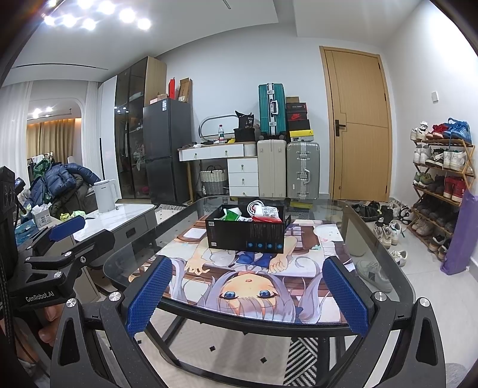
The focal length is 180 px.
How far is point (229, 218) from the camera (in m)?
0.44
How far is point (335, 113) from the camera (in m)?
1.92
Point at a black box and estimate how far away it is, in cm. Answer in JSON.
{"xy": [246, 236], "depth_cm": 39.5}
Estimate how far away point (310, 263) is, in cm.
34.8
